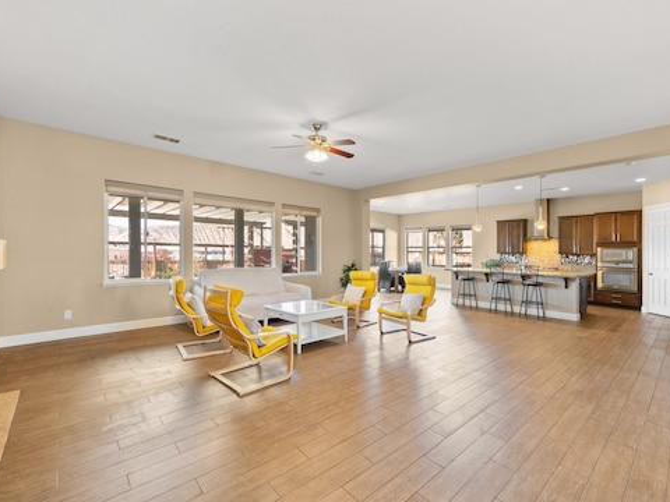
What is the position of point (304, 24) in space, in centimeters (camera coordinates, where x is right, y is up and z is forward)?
(-21, 164, 243)

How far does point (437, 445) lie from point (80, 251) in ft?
17.6

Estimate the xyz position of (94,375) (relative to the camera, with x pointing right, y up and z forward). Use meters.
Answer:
(-2.47, -1.29, 3.49)

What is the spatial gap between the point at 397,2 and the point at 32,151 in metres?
5.06

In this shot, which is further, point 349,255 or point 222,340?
point 349,255

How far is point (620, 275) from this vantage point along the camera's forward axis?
7691 millimetres

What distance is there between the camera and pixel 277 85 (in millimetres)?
3310

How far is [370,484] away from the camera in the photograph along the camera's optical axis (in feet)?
6.10

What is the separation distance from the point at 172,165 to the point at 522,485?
20.0 feet

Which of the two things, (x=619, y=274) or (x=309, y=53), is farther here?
(x=619, y=274)

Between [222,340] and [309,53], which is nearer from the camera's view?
[309,53]

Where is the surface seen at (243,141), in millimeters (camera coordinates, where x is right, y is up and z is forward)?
(-1354, 1633, 5022)

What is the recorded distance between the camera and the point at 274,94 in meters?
3.48

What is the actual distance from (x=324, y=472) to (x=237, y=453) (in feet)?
1.93

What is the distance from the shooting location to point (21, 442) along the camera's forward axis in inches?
91.0

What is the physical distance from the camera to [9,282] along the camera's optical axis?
446cm

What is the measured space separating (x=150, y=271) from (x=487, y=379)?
5.29 m

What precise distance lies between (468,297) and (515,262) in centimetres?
300

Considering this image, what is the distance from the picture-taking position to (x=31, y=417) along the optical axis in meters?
2.65

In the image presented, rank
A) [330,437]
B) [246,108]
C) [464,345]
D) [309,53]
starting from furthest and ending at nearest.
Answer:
[464,345] > [246,108] > [309,53] > [330,437]

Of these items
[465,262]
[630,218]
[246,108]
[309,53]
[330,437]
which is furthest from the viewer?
[465,262]

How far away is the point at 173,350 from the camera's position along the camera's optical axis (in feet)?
14.2

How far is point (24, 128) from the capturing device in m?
4.52
